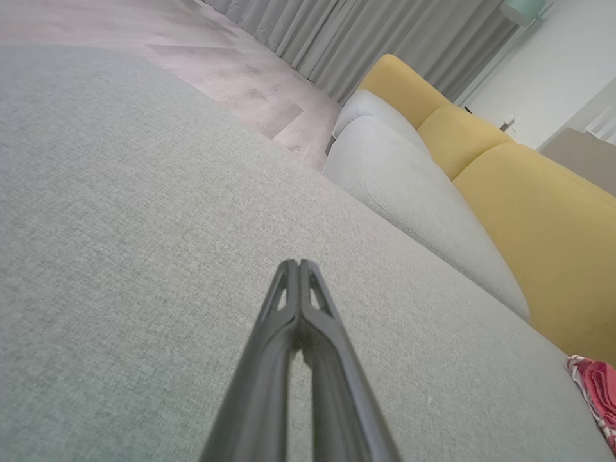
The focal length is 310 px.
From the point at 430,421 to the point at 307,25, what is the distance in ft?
12.35

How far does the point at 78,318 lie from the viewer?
126 mm

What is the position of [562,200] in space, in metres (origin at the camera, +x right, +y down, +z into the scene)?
(0.797, -0.096, 0.992)

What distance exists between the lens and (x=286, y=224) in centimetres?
27.3

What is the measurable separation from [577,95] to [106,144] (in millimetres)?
2282

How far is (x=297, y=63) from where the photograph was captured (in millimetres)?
3414

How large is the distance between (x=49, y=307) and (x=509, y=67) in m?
3.44

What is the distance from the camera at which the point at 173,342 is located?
5.66 inches

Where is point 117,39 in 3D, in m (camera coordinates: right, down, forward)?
(-0.801, -0.807, 1.285)

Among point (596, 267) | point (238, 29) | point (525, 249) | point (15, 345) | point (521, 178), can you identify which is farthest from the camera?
point (238, 29)

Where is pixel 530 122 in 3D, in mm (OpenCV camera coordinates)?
(1352, -661, 1937)

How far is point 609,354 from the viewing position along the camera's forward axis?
687 millimetres

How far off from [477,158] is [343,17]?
94.96 inches

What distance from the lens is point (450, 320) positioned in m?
0.32

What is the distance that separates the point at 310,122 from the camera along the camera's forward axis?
2.16 meters

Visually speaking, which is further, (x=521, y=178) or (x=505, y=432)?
(x=521, y=178)

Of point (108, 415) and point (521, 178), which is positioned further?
point (521, 178)

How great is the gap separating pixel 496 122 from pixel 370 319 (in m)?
2.60

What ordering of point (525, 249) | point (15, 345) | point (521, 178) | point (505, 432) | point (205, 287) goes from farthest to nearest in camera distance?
1. point (521, 178)
2. point (525, 249)
3. point (505, 432)
4. point (205, 287)
5. point (15, 345)

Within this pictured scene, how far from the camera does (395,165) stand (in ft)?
2.94

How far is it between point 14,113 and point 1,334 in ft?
0.50

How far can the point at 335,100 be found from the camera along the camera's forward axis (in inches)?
138.30

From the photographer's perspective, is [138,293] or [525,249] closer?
[138,293]
